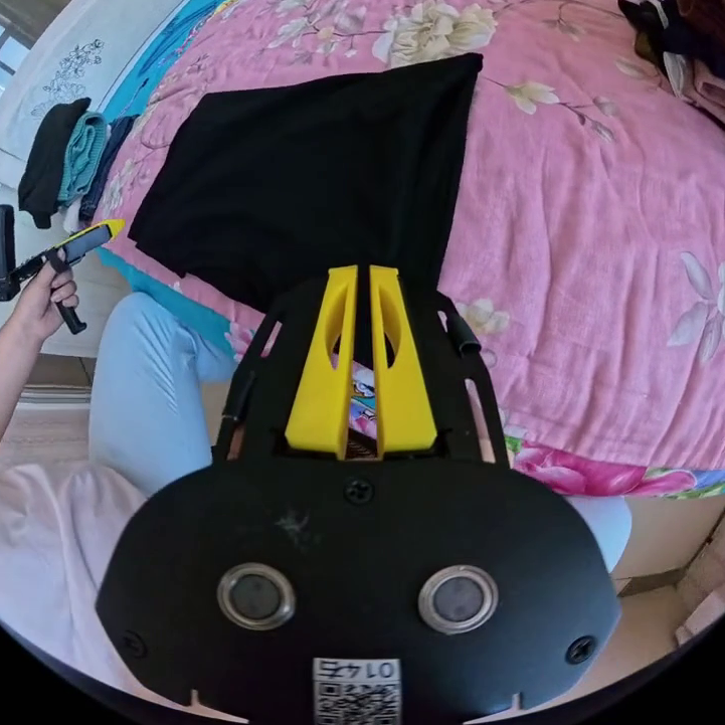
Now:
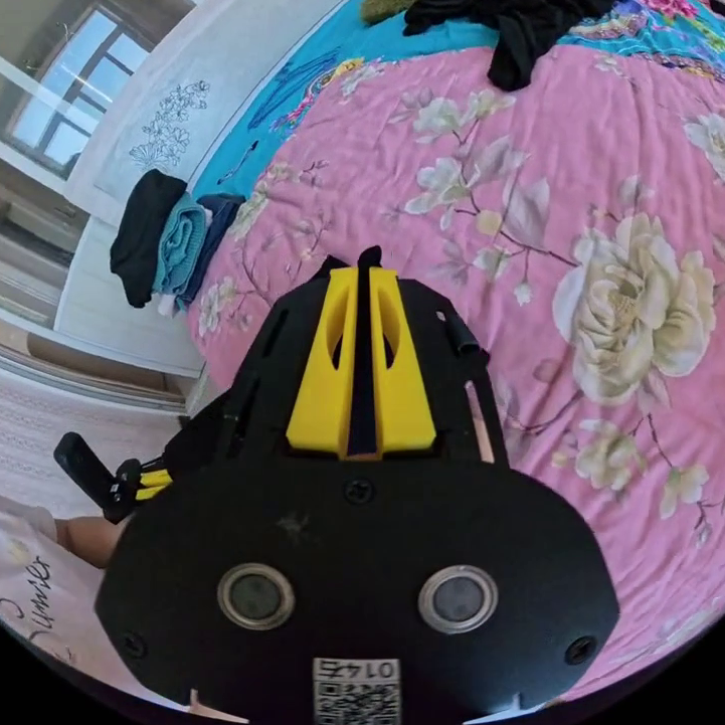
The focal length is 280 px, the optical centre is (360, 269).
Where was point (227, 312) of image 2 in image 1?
[128, 183]
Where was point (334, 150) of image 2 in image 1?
[215, 45]
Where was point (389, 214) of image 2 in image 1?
[257, 54]
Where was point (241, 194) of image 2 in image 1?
[135, 114]
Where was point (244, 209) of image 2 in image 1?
[139, 118]
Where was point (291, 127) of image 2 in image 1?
[178, 55]
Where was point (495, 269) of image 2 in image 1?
[330, 49]
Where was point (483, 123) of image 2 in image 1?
out of view
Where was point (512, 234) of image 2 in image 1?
[341, 32]
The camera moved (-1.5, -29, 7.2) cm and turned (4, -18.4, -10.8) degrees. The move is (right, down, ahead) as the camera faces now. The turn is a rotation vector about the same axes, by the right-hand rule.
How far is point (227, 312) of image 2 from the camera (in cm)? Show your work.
Match in image 1: (128, 183)
Lens distortion: too large to triangulate
Estimated depth ≈ 49.7 cm
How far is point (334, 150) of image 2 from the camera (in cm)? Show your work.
Match in image 1: (215, 45)
Lens distortion: too large to triangulate
Estimated depth ≈ 50.7 cm
